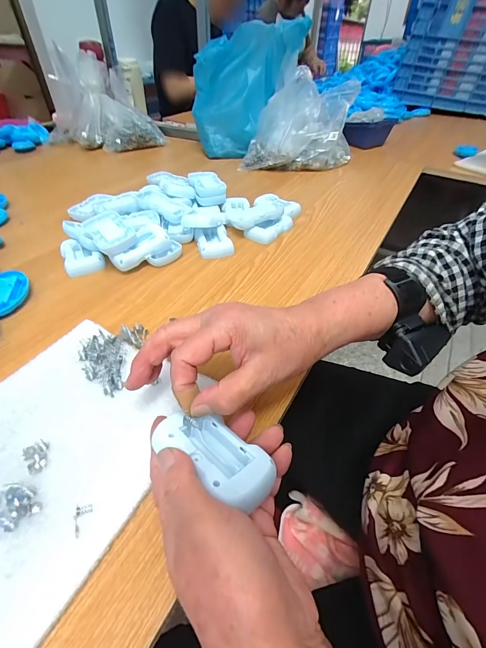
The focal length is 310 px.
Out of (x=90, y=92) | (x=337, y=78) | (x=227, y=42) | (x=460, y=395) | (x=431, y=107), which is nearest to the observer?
(x=460, y=395)

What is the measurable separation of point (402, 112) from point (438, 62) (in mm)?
216

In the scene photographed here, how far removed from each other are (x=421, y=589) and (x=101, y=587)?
227 millimetres

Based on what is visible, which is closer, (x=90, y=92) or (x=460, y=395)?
(x=460, y=395)

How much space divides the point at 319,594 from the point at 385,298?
34.2 cm

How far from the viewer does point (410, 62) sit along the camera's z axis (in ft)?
3.984

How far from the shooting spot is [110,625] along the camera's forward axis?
18.5 centimetres

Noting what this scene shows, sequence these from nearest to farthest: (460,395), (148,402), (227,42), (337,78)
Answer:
(460,395)
(148,402)
(227,42)
(337,78)

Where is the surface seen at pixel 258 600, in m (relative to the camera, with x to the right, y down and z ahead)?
(0.007, 0.120, 0.134)

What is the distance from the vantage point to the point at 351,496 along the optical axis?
1.810 ft

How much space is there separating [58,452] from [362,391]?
19.40 inches

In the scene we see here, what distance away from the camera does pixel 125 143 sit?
34.00 inches

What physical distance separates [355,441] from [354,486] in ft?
0.253

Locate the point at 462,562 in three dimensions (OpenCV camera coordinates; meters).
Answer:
(0.138, 0.150, 0.195)

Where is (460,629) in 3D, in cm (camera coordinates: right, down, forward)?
(12.8, 18.0, 18.2)

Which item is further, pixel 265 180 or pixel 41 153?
pixel 41 153

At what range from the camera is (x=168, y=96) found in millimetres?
1634

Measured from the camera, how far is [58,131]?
3.024 feet

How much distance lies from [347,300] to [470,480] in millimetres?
148

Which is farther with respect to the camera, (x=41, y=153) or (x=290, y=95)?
(x=41, y=153)

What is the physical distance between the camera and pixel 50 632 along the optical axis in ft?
0.595

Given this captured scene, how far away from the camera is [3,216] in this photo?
0.555 metres

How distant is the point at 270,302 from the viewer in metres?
0.407
